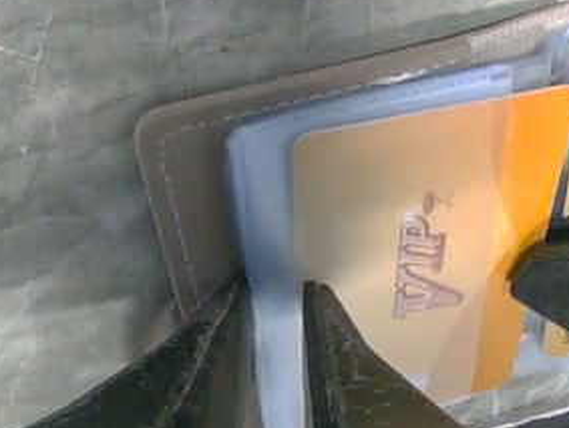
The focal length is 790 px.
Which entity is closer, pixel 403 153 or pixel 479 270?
pixel 403 153

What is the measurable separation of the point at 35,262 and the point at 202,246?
0.029m

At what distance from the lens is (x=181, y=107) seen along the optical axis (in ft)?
0.423

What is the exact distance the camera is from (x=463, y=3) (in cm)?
13.4

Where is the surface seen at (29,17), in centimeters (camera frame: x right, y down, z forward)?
(-3.6, -2.8, 11.2)

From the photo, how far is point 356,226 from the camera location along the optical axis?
146mm

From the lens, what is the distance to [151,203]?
0.455 ft

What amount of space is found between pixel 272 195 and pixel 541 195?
55 mm

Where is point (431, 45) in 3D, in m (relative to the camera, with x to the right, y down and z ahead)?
(0.026, -0.029, 0.136)

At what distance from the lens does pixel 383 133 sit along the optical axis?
0.135 meters

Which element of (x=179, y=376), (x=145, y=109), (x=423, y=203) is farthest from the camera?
(x=423, y=203)

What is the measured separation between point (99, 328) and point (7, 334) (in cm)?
1.7

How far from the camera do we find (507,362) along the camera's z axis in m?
0.186

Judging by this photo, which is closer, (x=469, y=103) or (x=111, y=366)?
(x=469, y=103)

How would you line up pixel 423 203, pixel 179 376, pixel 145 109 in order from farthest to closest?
pixel 423 203
pixel 145 109
pixel 179 376

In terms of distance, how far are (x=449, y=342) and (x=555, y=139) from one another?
0.053m

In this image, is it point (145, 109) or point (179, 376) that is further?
point (145, 109)

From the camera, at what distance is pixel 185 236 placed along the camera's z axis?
0.145 m

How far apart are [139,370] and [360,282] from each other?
0.063 metres

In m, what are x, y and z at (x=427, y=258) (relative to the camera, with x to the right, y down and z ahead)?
(0.029, 0.009, 0.157)

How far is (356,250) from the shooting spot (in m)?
0.150

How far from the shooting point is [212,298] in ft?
0.454

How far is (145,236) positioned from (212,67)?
3.4 cm
